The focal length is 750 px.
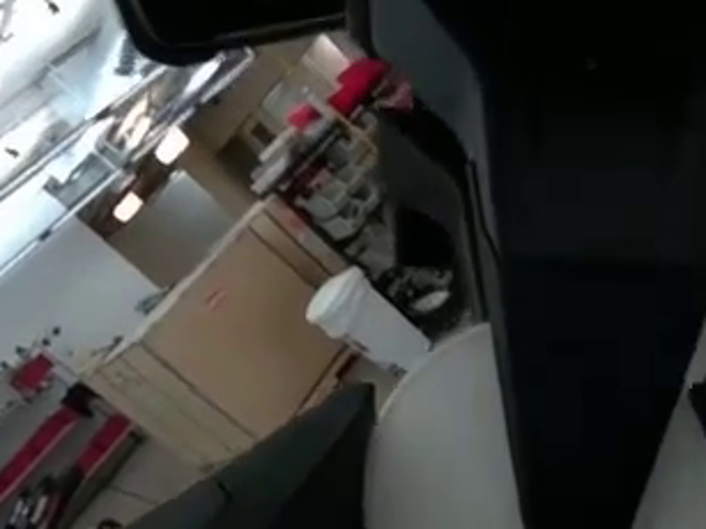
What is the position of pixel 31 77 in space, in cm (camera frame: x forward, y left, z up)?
(547.0, 213.0, 125.7)

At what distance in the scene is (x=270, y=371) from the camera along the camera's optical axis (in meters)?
4.404

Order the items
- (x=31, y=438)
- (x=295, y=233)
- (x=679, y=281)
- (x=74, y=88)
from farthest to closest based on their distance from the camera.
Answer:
(x=74, y=88), (x=31, y=438), (x=295, y=233), (x=679, y=281)

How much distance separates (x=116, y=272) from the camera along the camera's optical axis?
534.9 centimetres

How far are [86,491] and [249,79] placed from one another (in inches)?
115.23

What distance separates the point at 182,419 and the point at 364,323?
1.316 meters

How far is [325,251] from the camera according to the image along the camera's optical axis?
4637mm

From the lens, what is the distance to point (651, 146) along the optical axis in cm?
8.3

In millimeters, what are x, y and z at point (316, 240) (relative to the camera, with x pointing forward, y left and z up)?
(4633, 203, 143)

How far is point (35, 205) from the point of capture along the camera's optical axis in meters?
5.471

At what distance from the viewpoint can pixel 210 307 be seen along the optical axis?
4344 mm

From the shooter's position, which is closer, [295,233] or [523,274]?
[523,274]

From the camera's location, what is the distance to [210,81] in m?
5.488

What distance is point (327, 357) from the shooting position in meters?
4.602

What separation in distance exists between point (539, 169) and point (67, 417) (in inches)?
214.67

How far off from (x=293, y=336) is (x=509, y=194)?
447.6 centimetres

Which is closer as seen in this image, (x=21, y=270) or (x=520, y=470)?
(x=520, y=470)

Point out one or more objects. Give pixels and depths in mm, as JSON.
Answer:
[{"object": "white-capped medicine bottle", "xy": [444, 509], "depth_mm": 89}]
